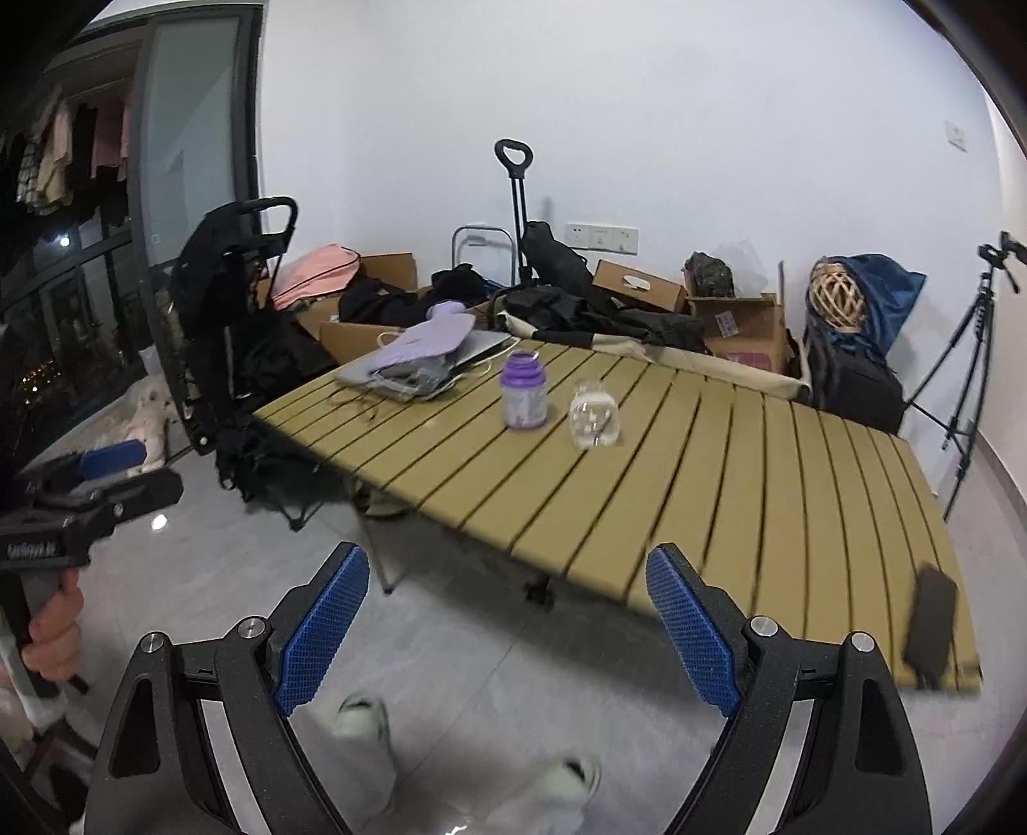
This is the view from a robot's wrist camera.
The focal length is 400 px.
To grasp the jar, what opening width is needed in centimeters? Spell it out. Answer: Six centimetres
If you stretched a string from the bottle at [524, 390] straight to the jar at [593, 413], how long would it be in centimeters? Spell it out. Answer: Nine centimetres
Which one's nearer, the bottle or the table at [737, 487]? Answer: The table
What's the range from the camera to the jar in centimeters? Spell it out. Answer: Forty-nine centimetres
